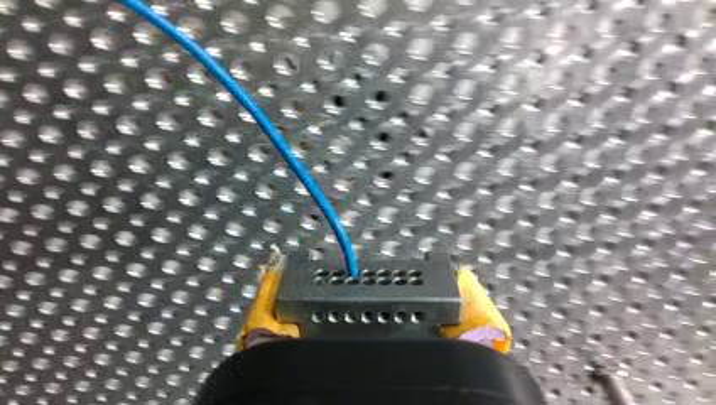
### Give the depth of the point at x=157, y=287 relative to the camera.
I'd estimate 0.290 m.

### Of the point at x=255, y=22 and the point at x=591, y=351, which is a longer way from the camera?
The point at x=591, y=351 is deeper.

### What's the camera depth reading for the point at x=159, y=230?
The point at x=159, y=230 sits about 0.273 m away.

### Can you tell me whether the point at x=215, y=44 or the point at x=563, y=248 is closer to the camera?
The point at x=215, y=44, I think.

### Need depth of the point at x=409, y=127 from the camera.
The depth is 0.243 m.

### From the point at x=157, y=287, how far is the point at x=563, y=248?
Roughly 0.225 m.

### how far away is the point at x=215, y=44 from the point at x=591, y=351
~0.266 m

### Now find how far the point at x=255, y=22 is from the point at x=159, y=230.
I'd say 0.122 m.

